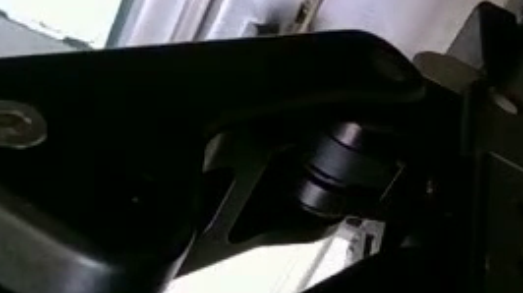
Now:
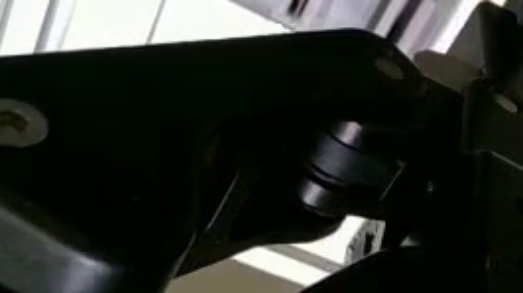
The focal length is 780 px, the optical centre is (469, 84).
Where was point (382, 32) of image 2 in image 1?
hidden
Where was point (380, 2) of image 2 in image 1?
hidden
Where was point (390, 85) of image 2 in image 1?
on the gripper
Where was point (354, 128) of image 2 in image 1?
moved
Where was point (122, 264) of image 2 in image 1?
on the gripper
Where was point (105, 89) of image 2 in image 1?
on the gripper
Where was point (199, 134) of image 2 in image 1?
on the gripper
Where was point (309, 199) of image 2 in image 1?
on the gripper
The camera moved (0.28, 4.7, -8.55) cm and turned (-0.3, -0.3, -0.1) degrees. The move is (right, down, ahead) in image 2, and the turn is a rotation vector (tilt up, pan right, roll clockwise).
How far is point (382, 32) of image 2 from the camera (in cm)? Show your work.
In image 1: hidden, so can't triangulate
Estimated depth ≈ 28.8 cm
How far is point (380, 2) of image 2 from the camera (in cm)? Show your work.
In image 1: hidden, so can't triangulate
Estimated depth ≈ 30.0 cm
